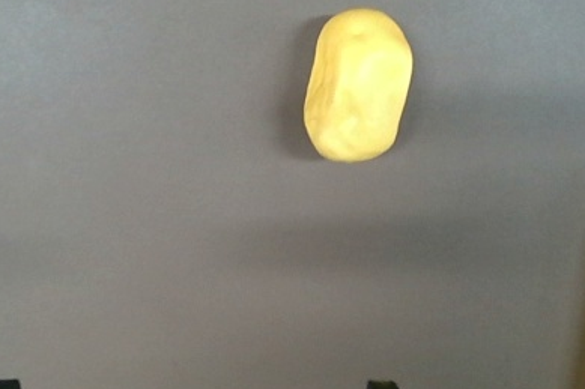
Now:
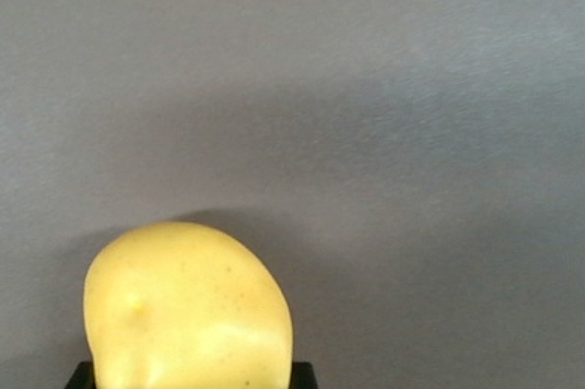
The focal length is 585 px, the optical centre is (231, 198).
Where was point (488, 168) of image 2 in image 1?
[547, 17]
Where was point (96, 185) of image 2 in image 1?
out of view
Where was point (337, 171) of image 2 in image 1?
[471, 6]
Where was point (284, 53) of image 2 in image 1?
out of view
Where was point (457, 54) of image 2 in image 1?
out of view
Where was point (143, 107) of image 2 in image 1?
out of view
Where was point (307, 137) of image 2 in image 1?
out of view
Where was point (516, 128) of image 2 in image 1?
out of view
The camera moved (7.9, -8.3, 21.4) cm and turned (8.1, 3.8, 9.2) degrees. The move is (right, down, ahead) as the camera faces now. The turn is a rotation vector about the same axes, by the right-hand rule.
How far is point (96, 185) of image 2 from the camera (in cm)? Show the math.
Same point in image 1: out of view, so can't triangulate
Estimated depth ≈ 18.1 cm
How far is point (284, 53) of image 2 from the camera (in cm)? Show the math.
Same point in image 1: out of view, so can't triangulate
Estimated depth ≈ 18.3 cm
